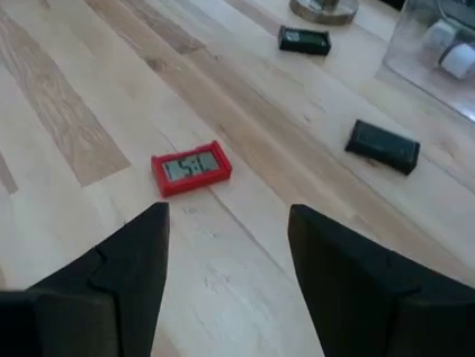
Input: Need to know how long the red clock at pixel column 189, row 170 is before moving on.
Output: About 2.5 inches
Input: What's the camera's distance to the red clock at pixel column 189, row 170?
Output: About 12.0 inches
